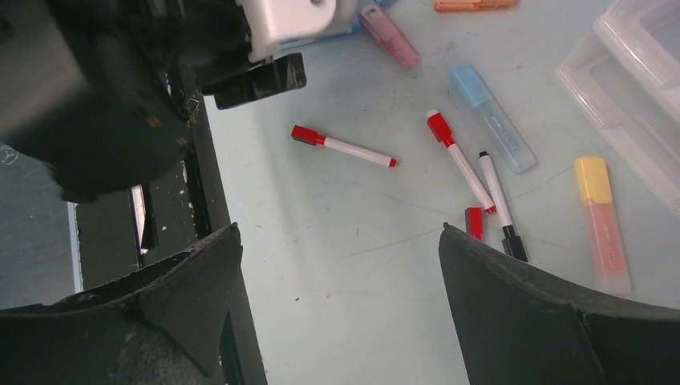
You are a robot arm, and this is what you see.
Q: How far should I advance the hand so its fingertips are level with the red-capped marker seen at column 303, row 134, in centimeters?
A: approximately 17.5 centimeters
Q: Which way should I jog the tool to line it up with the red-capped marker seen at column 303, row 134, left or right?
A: left
